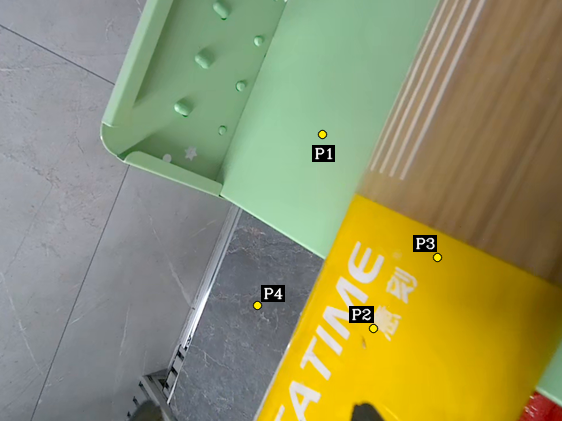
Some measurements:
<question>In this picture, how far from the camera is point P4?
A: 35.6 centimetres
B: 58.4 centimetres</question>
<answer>B: 58.4 centimetres</answer>
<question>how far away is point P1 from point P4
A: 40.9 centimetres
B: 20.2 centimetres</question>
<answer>A: 40.9 centimetres</answer>
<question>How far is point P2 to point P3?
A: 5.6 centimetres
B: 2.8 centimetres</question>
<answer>B: 2.8 centimetres</answer>
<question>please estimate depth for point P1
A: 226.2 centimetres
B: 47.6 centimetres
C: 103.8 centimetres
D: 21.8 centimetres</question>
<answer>D: 21.8 centimetres</answer>
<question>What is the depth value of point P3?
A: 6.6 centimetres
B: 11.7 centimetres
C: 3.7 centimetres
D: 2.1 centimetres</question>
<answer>B: 11.7 centimetres</answer>
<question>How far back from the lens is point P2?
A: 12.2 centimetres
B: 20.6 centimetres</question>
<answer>A: 12.2 centimetres</answer>
